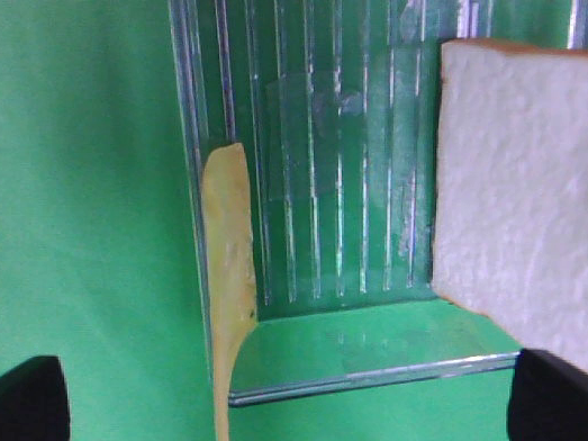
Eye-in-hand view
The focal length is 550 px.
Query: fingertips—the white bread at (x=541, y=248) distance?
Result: 4.3 inches
